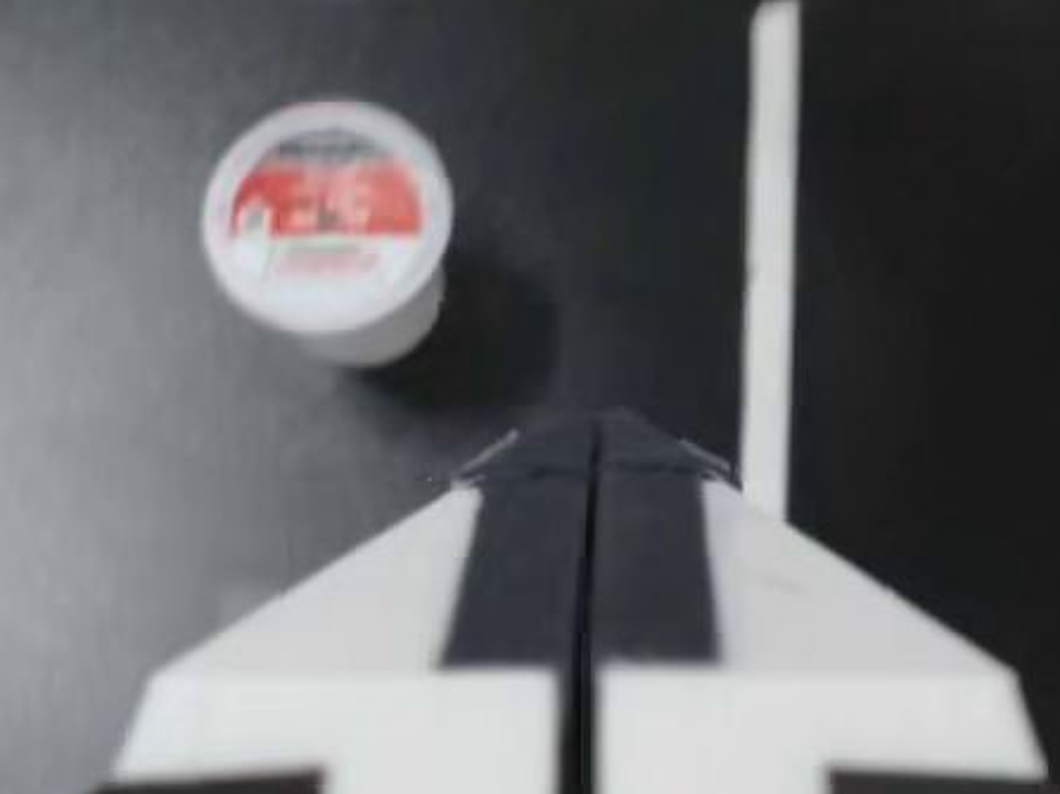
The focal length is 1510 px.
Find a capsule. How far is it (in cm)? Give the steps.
Pixel: (328, 226)
Edges: (306, 349), (344, 103)
Size in pixels = √((344 − 306)² + (349 − 103)²) = 249 px
Physical size ≈ 5.1 cm
Distance from the camera = focal length × physical size ÷ size in pixels = 1510 × 5.1 ÷ 249 = 30.9 cm
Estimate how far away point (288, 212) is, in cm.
30.7
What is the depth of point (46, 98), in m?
0.358
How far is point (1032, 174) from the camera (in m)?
0.346
